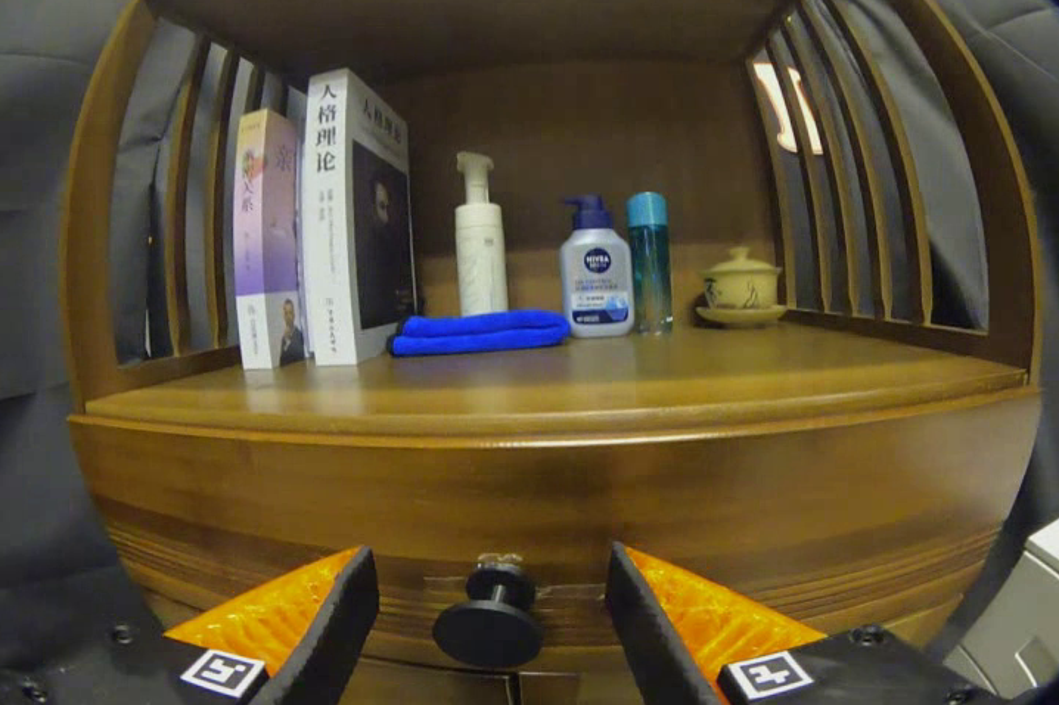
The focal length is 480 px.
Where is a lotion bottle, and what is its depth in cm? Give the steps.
Location: (598, 273)
Opposite edges: (561, 269), (632, 265)
Span in the image = sqrt((632 - 561)^2 + (269 - 265)^2) = 71 px
True span ≈ 6.0 cm
Distance = focal length * true span / span in the image = 480 * 6.0 / 71 = 40.6 cm
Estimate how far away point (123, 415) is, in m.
0.201
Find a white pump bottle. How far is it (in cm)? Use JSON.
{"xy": [480, 241], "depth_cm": 40.2}
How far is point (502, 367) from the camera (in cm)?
28.0
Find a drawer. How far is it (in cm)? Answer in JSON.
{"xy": [552, 521], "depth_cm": 16.4}
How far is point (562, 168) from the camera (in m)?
0.478
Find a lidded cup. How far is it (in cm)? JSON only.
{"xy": [741, 286], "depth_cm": 38.4}
